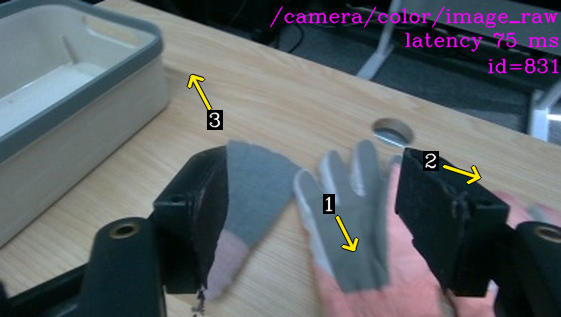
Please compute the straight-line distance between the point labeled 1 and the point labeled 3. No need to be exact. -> Approximately 12 inches
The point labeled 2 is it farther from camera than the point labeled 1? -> Yes
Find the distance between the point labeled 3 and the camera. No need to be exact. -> Approximately 17 inches
